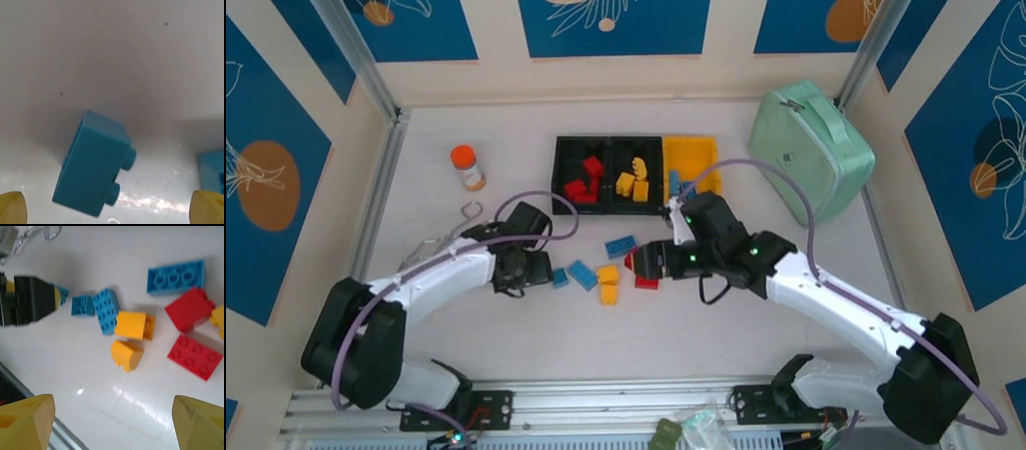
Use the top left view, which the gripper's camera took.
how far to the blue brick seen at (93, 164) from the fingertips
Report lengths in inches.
0.6

